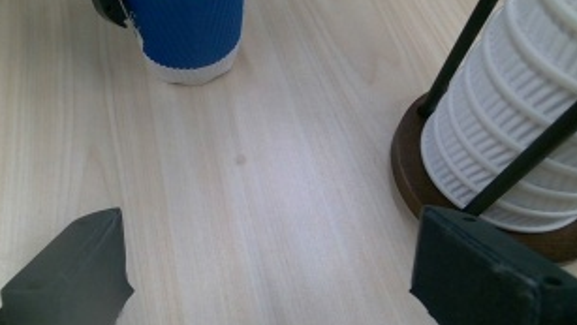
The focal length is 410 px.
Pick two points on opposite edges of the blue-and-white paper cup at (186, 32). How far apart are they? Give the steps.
Physical size ≈ 5.4 cm
Opposite edges: (138, 32), (239, 32)
Apparent size = 239 - 138 = 101 px
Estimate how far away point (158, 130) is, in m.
0.23
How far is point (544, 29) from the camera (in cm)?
12.2
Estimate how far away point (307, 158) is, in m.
0.22
